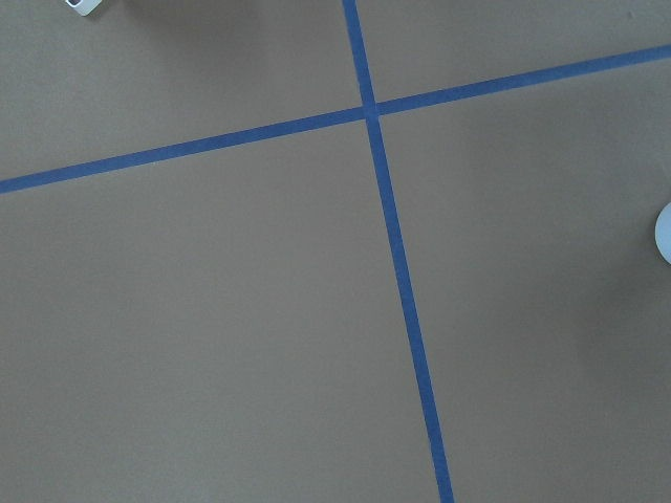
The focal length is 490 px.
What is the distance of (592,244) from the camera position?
0.362 m

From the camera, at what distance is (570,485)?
36.1 centimetres

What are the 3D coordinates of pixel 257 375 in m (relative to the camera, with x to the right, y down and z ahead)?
(-0.060, 0.092, 0.370)

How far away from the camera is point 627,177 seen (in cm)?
36.1

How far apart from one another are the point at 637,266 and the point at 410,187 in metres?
0.178

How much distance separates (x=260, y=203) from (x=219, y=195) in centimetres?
3.2

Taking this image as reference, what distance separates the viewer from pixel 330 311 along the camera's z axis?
36.8 centimetres

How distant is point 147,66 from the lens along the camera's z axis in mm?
376

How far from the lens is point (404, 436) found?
0.366m

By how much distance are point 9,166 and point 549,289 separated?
0.424 m

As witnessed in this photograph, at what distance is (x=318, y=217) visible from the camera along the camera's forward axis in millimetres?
369

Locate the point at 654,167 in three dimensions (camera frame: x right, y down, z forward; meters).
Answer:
(0.236, -0.065, 0.360)

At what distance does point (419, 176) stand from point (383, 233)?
0.166 ft

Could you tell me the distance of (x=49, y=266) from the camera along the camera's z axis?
37.7 cm

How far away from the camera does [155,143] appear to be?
37.5 cm

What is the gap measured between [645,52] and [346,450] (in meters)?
0.372

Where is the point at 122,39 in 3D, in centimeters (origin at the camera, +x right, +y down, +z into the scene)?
(-16.6, -16.7, 37.7)

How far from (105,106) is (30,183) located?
0.275 ft
